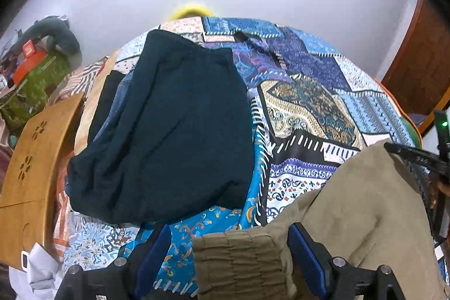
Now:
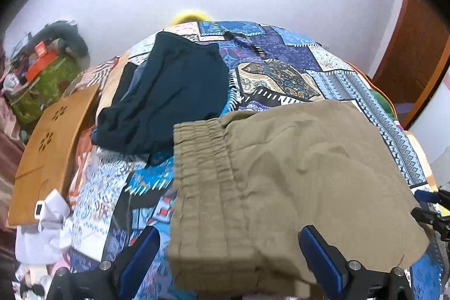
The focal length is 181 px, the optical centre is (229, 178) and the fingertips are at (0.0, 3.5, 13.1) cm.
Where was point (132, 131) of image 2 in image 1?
[116, 190]
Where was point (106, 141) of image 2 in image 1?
[82, 206]
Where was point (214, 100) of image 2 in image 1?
[234, 146]
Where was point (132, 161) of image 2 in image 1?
[121, 227]
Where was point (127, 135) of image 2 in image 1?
[109, 199]
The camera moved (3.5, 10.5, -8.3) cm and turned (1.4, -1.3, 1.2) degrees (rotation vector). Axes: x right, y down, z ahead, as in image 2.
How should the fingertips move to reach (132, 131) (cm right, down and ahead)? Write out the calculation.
In image 1: (116, 190)
Lens distortion: too large to triangulate
Estimated depth: about 26.8 cm
Right of the camera: about -16.5 cm
Down from the camera: about -8.0 cm
Offset = (right, down, depth) - fingertips = (-16.5, -8.0, 26.8) - (0.0, 3.5, 13.1) = (-16.5, -11.5, 13.7) cm
If I closed now, would that point be between the fingertips? no
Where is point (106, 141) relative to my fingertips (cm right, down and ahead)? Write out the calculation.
In image 1: (82, 206)
Lens distortion: too large to triangulate
Estimated depth: about 25.0 cm
Right of the camera: about -21.1 cm
Down from the camera: about -6.3 cm
Offset = (right, down, depth) - fingertips = (-21.1, -6.3, 25.0) - (0.0, 3.5, 13.1) = (-21.1, -9.8, 11.9) cm
If I closed now, would that point be between the fingertips? no
